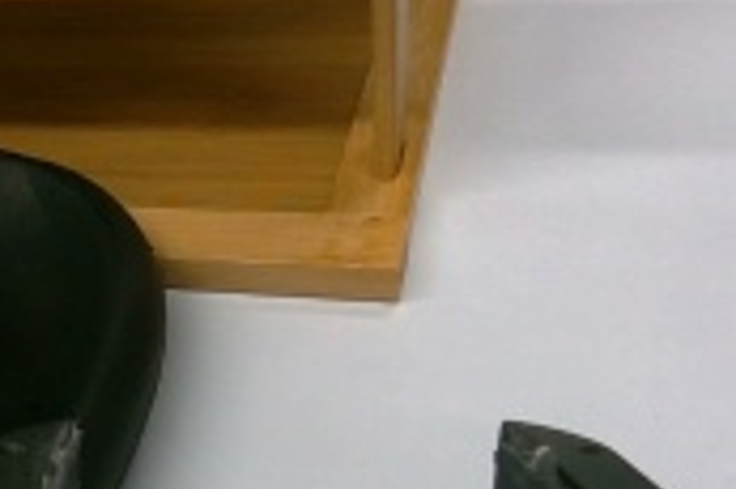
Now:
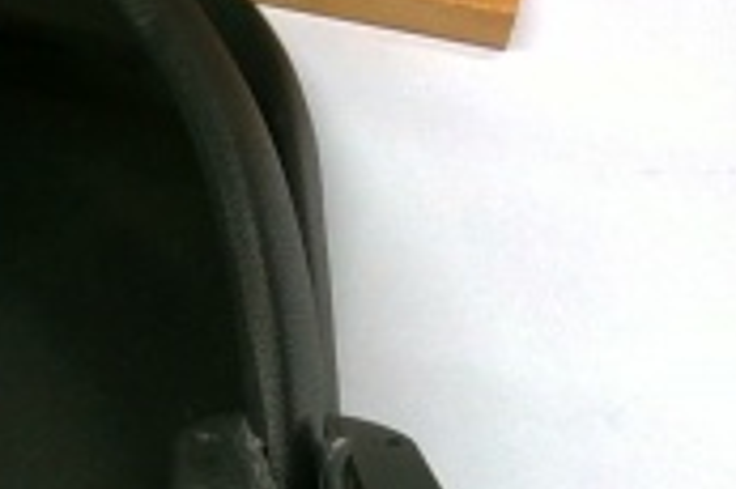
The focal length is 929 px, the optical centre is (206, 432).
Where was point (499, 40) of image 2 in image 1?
[391, 293]
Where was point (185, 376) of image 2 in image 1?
out of view
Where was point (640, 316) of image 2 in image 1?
out of view
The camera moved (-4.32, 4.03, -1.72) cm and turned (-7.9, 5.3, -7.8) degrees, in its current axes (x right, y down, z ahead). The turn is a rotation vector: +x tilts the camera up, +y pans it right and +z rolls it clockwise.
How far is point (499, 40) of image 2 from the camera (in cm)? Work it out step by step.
In image 1: (391, 293)
Lens distortion: small
Corrected for the turn = (391, 293) rotated by (7.9, -5.3, 7.8) degrees = (333, 183)
Disparity in x = 333 - 499 = -166 px
Pixels from centre = 333 - 206 = 127 px
Depth = (focal length × move right - pixels from centre × move ahead) / disparity = (929 × (-4.32) - 127 × (-1.72)) / (-166) = (-4013.28 - (-218.44)) / (-166) = -3794.84 / (-166) = 22.9 cm
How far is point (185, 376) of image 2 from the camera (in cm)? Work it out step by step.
In image 1: out of view, so can't triangulate
Depth by eye ≈ 16.2 cm
